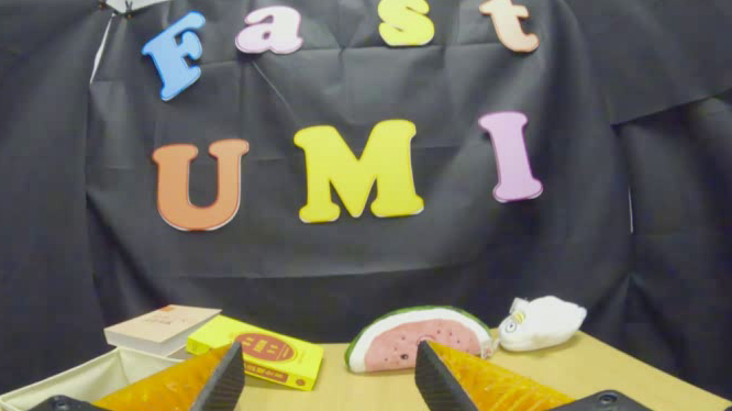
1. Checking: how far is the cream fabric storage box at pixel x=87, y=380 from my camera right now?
11.7 in
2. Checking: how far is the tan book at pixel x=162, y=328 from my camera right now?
25.2 in
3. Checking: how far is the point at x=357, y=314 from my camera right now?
38.0 in
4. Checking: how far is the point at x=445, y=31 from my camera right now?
40.6 in
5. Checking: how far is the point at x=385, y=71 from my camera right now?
39.9 in
